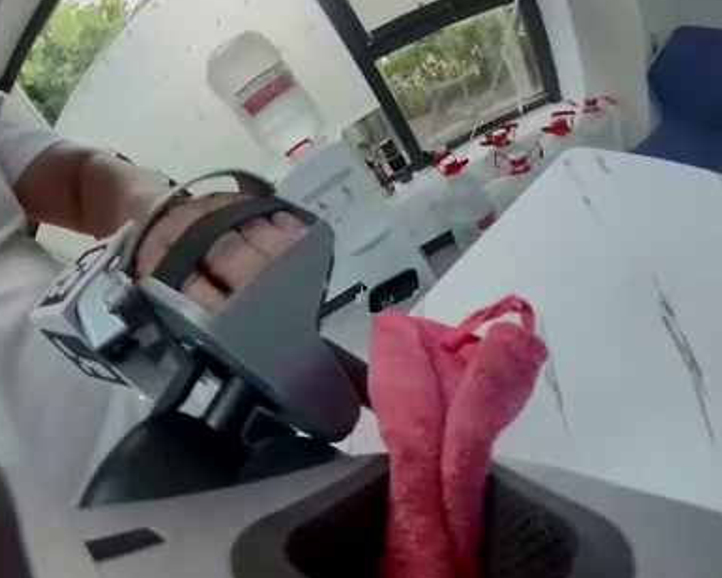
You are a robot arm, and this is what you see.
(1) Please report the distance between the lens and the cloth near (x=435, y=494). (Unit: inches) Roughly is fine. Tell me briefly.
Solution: The depth of the cloth near (x=435, y=494) is 3 in.
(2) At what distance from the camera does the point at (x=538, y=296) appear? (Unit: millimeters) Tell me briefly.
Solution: Measured from the camera, the point at (x=538, y=296) is 252 mm away.
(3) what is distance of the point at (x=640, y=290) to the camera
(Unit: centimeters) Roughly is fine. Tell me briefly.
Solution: Looking through the camera, the point at (x=640, y=290) is about 18 cm away.
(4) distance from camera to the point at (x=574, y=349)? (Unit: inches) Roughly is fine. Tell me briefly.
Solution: The depth of the point at (x=574, y=349) is 8 in.
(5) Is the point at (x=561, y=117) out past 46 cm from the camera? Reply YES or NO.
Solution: YES.
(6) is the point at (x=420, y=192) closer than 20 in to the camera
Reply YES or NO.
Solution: NO.
